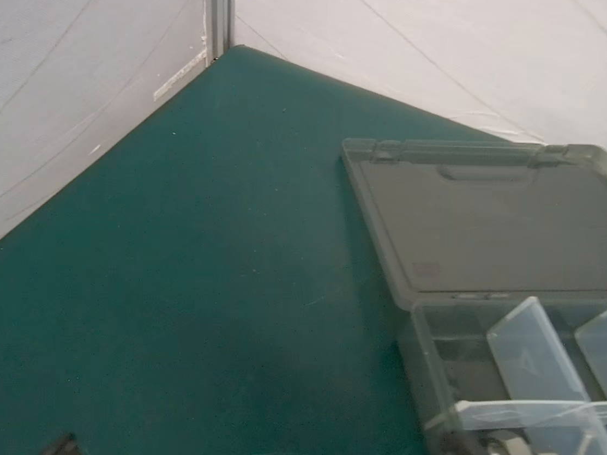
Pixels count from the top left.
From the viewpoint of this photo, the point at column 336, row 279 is 305 millimeters away.
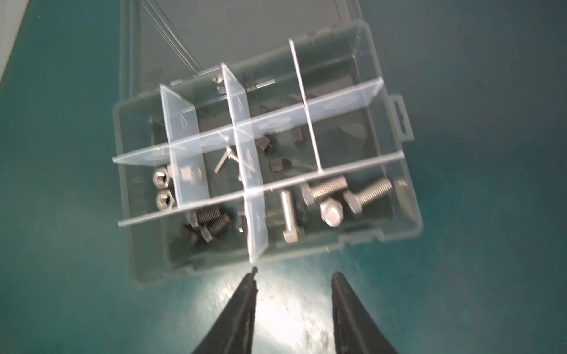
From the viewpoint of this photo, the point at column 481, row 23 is 225 millimeters away.
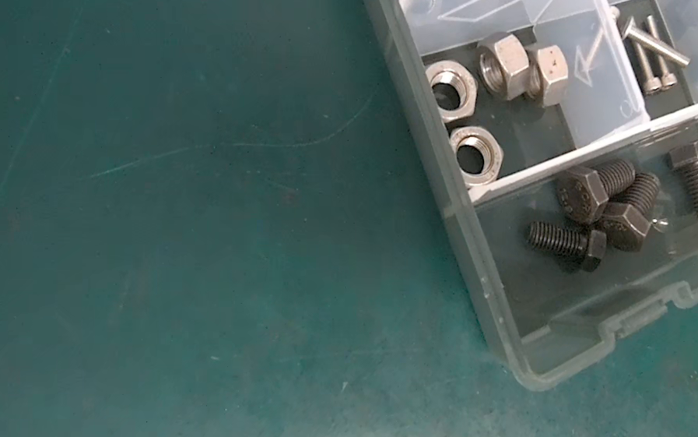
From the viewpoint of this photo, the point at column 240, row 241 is 216 millimeters away.
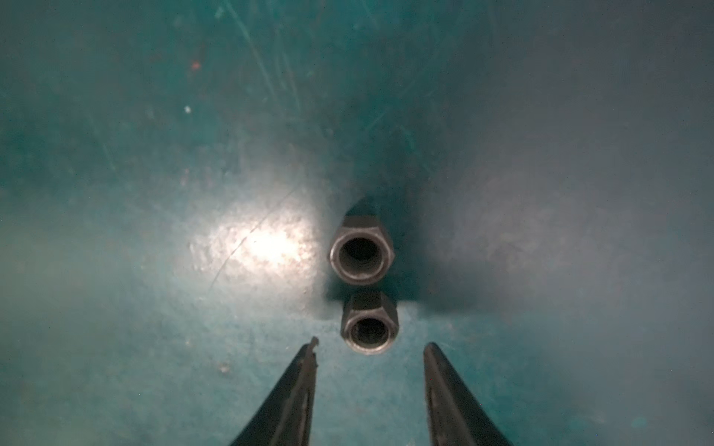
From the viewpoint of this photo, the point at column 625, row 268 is 103 millimeters away.
